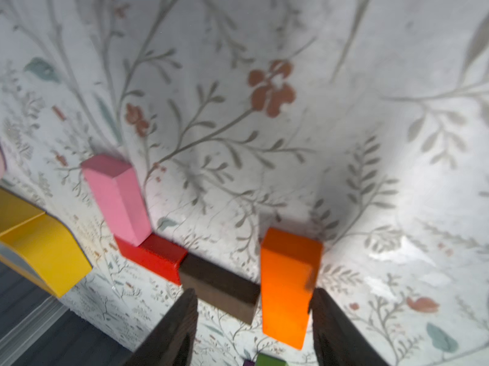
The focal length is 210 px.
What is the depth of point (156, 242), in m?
0.160
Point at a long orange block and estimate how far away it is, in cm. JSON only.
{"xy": [290, 253], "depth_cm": 10.0}
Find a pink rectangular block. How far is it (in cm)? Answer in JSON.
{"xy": [111, 177], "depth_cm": 12.1}
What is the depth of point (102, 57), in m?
0.098
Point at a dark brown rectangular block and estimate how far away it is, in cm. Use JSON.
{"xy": [223, 288], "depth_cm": 14.3}
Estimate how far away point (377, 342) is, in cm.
13.0
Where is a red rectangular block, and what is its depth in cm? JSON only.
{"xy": [158, 254], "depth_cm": 15.4}
